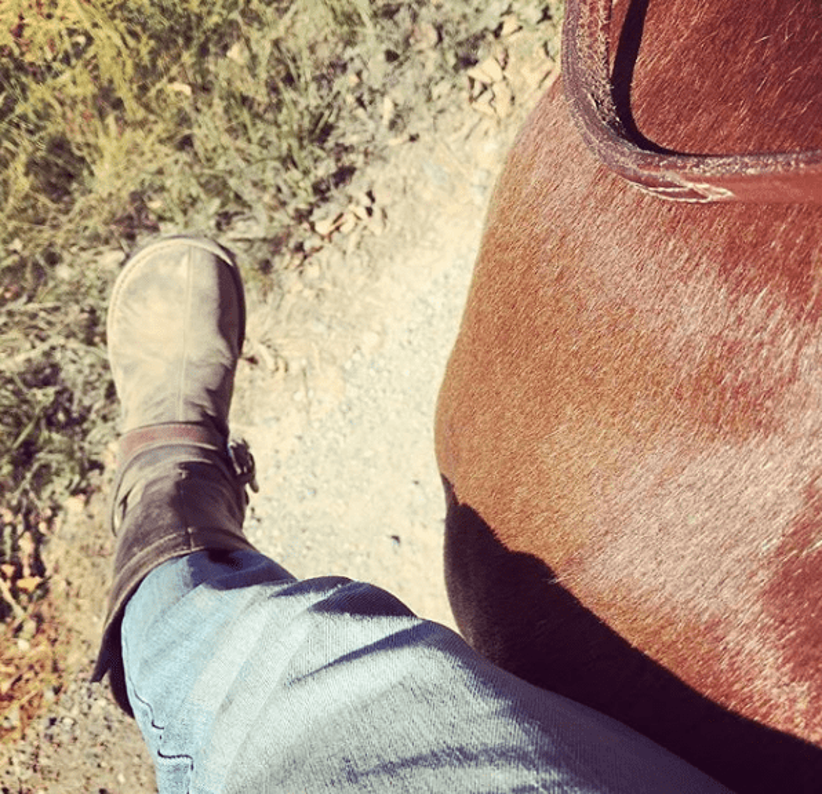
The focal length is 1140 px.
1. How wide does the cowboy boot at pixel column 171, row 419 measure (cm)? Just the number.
9.6
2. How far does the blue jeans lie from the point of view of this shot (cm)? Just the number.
56.0
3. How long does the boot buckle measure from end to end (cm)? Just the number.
4.3
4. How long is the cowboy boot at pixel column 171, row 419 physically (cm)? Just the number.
35.7
